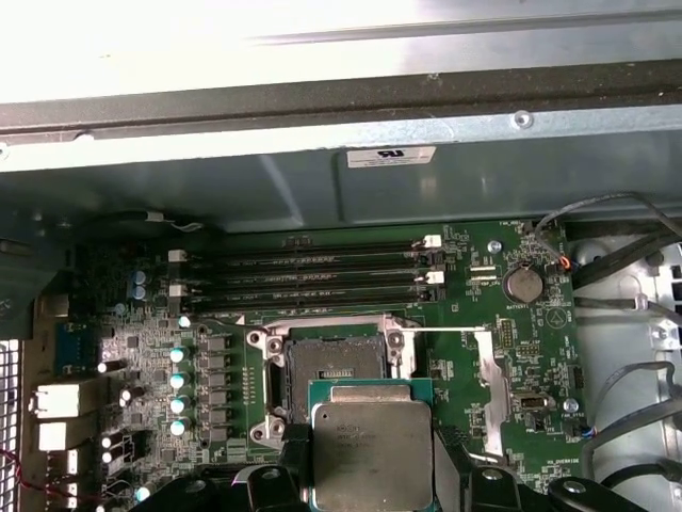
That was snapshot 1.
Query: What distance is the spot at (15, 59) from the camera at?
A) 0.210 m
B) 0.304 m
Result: B)
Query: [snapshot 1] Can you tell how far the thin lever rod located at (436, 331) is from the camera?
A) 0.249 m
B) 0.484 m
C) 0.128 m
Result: A)
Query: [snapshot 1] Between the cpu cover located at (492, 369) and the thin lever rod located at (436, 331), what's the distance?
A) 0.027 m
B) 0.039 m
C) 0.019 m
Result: B)
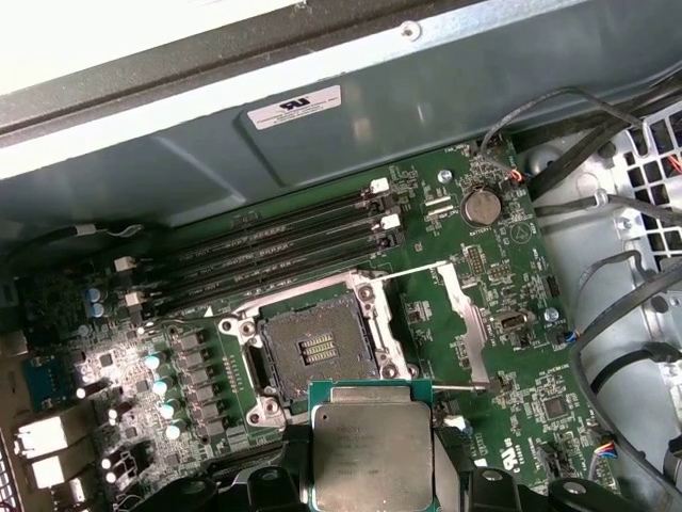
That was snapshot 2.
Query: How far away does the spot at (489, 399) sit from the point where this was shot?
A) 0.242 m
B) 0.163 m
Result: A)
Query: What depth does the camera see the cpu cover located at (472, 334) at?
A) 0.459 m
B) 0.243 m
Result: B)
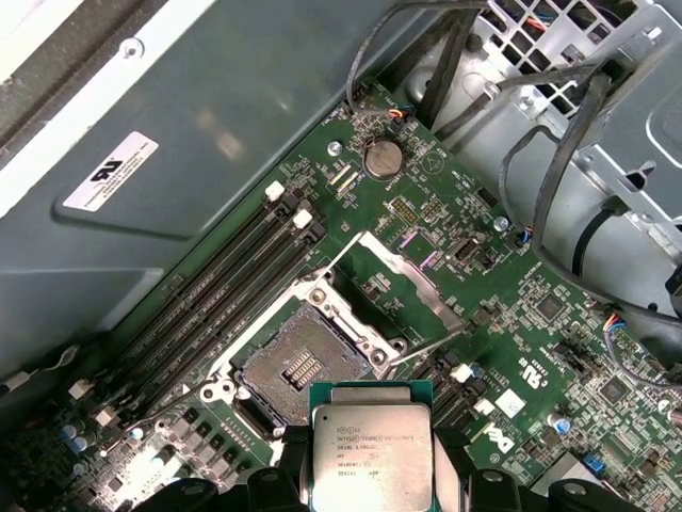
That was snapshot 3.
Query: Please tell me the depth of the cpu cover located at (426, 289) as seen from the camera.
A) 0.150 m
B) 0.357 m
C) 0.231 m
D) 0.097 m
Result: C)
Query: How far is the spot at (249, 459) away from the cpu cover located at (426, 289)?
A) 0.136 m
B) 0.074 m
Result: A)
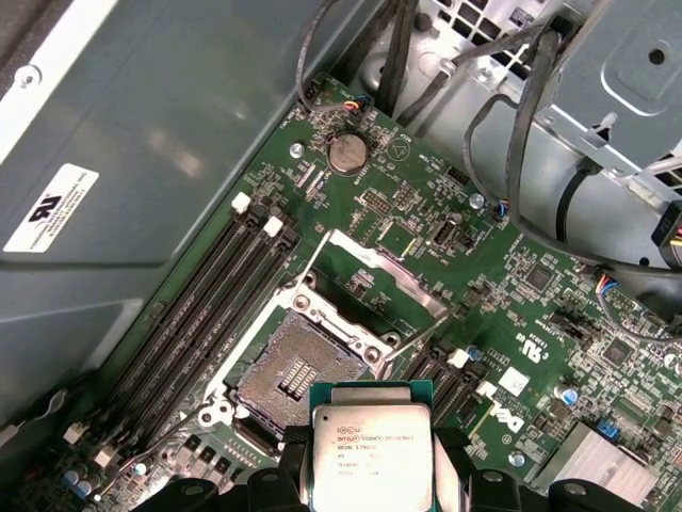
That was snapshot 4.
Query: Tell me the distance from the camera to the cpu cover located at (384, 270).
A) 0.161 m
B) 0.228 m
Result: B)
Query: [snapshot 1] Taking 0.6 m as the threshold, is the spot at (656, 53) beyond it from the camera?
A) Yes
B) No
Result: B)
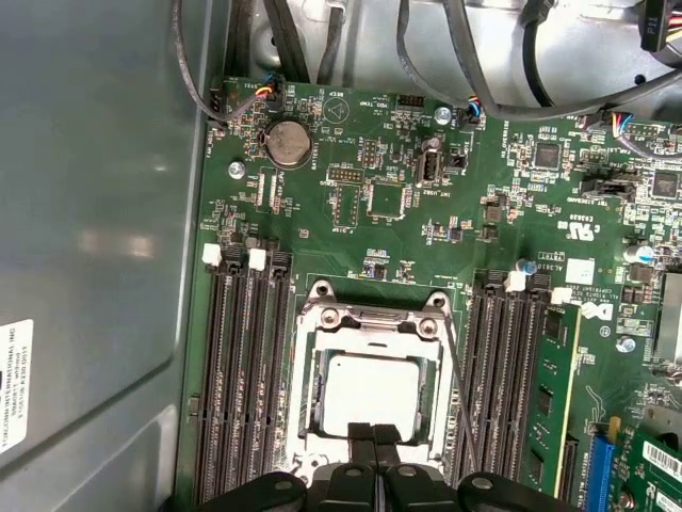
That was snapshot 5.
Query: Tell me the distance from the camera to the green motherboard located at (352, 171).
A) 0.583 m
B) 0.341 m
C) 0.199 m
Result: C)
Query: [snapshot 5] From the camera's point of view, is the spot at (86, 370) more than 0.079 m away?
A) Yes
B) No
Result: A)
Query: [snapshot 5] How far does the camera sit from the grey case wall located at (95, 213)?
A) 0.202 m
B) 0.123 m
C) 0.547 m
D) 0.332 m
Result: B)
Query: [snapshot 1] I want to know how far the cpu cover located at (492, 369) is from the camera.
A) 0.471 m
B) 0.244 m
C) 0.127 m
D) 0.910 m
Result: B)
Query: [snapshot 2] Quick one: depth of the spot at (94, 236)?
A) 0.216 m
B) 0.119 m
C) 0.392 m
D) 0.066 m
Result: A)
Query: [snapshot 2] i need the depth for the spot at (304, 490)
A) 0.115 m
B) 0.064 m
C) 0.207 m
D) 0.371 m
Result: A)
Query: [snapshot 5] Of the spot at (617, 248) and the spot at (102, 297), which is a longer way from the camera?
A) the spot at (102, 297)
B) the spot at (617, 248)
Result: B)
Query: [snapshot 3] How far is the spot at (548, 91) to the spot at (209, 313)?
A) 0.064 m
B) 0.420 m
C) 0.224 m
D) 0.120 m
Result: C)
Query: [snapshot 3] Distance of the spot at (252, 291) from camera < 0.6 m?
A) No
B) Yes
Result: B)
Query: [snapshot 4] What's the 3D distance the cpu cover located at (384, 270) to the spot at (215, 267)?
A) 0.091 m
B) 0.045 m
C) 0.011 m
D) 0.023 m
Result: A)
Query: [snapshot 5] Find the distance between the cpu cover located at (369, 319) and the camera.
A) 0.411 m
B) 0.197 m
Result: B)
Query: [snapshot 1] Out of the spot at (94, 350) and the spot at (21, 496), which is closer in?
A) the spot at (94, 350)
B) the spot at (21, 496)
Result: B)
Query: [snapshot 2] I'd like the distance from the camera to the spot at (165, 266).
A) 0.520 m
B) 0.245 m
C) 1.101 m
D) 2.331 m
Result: B)
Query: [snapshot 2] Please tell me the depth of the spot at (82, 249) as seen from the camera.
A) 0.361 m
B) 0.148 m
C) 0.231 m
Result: C)
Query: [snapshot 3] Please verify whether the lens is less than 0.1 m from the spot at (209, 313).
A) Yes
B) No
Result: B)
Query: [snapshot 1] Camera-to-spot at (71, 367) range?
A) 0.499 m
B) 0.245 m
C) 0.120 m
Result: B)
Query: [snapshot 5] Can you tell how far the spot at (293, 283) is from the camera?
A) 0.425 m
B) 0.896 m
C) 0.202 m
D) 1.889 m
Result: C)
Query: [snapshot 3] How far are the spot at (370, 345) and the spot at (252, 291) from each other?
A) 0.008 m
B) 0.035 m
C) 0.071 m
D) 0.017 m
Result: C)
